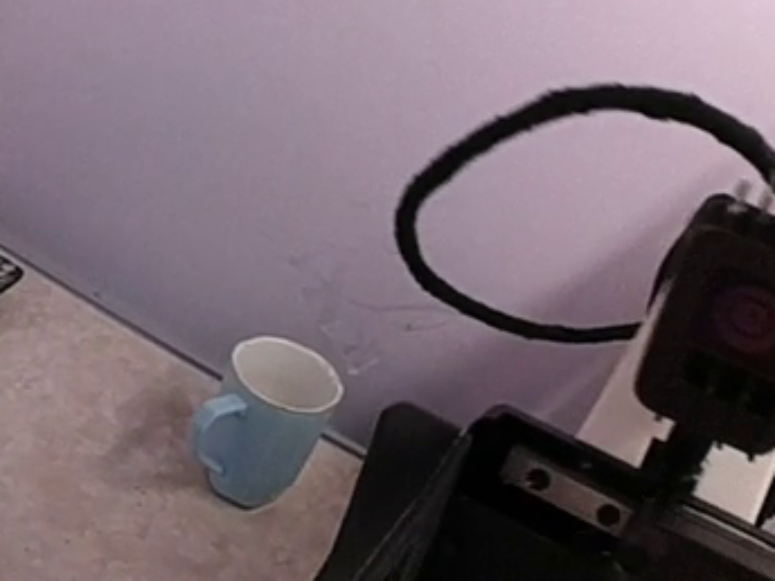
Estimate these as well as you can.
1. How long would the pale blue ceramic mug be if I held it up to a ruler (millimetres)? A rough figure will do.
128 mm, roughly.
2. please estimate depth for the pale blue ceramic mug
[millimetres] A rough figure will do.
Roughly 537 mm.
